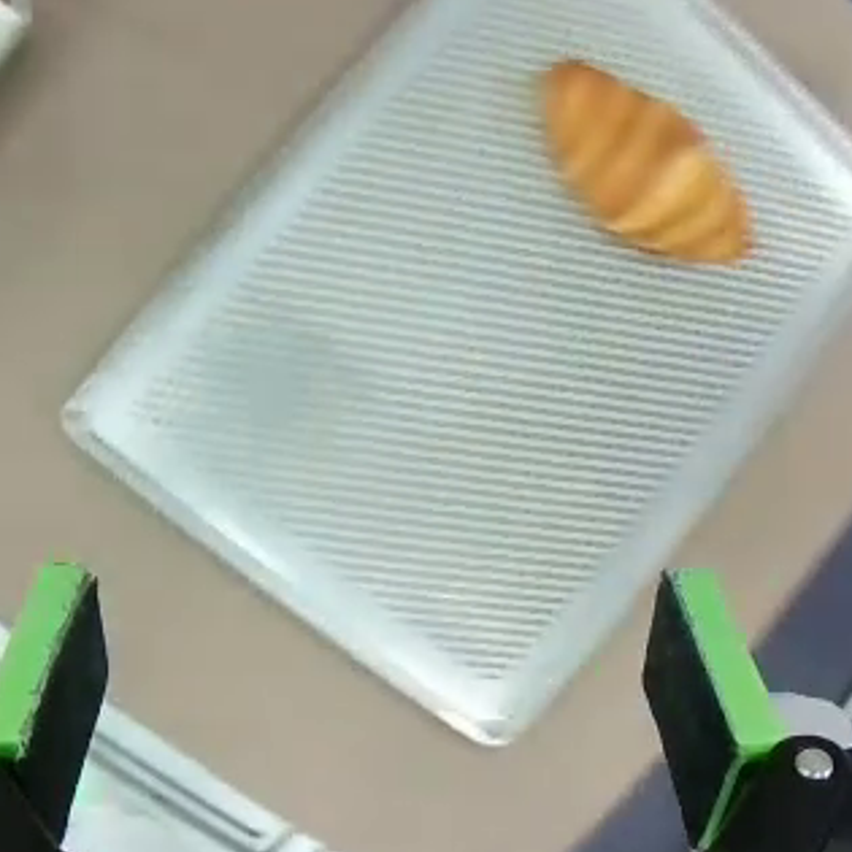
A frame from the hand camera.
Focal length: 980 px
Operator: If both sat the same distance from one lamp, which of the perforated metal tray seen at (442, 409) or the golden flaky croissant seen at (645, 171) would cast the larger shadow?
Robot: the perforated metal tray
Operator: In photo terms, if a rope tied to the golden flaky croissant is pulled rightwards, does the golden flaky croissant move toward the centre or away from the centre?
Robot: away from the centre
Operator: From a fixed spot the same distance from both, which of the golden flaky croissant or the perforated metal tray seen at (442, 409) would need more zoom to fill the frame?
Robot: the golden flaky croissant
